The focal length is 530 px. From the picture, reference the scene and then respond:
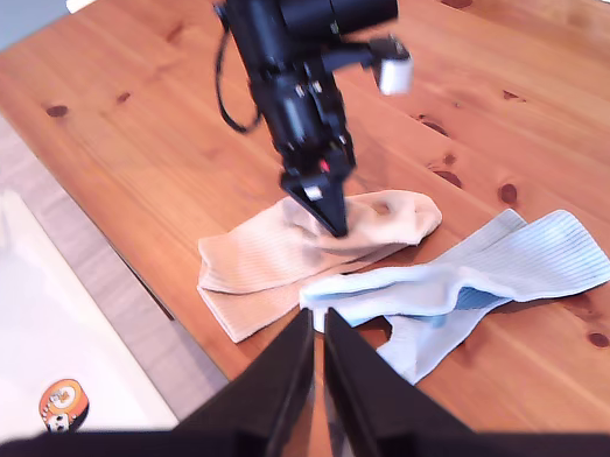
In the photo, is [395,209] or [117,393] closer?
[117,393]

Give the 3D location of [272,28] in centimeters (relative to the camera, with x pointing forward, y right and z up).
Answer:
(34.4, -2.1, 13.1)

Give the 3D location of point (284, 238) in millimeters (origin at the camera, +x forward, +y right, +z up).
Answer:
(483, -19, -9)

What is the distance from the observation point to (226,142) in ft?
1.912

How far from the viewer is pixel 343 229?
0.443 metres

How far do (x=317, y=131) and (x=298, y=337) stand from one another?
0.933 ft

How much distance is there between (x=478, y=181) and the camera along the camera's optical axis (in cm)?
50.0

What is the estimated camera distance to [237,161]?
1.847 ft

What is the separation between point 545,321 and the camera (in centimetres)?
41.1

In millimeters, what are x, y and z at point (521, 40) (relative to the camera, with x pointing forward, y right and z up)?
(610, 253, 220)

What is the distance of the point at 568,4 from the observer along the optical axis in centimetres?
63.7

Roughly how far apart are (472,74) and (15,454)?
2.002 ft

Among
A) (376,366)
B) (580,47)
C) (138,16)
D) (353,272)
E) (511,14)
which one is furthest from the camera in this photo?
(138,16)

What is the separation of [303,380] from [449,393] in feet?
1.048

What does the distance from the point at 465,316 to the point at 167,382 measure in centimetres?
24.5

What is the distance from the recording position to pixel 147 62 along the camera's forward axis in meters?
0.695

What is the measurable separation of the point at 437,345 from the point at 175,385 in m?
0.211

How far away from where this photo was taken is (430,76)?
1.960 feet

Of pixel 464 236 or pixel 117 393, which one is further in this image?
pixel 464 236

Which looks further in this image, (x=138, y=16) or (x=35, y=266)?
(x=138, y=16)

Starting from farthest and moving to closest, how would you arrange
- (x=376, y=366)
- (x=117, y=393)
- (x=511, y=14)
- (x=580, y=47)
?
(x=511, y=14), (x=580, y=47), (x=117, y=393), (x=376, y=366)

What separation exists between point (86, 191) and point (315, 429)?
355 millimetres

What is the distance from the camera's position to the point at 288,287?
1.518 feet
